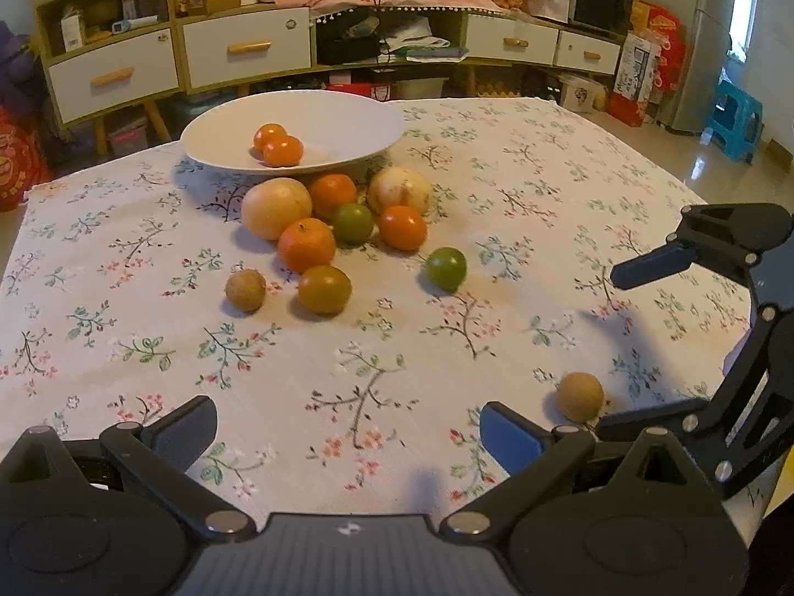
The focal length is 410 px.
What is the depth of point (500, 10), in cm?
108.1
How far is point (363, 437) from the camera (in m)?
0.19
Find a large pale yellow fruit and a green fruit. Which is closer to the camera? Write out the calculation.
Large pale yellow fruit: pixel (395, 185), depth ≈ 29.3 cm
Green fruit: pixel (444, 265), depth ≈ 25.2 cm
Compare the depths: 25.2 < 29.3
Answer: green fruit
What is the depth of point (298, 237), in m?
0.26
